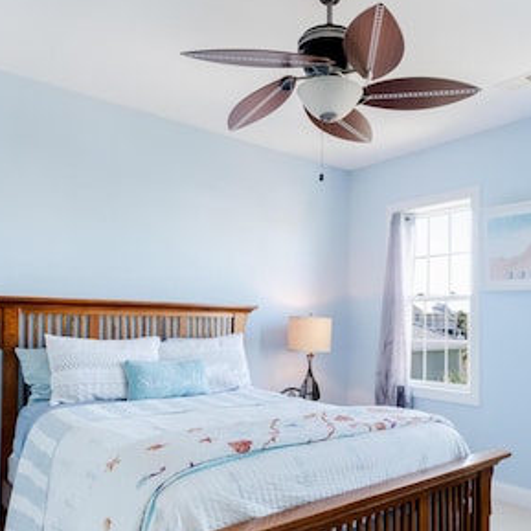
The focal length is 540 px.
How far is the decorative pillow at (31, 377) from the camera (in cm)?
301.4
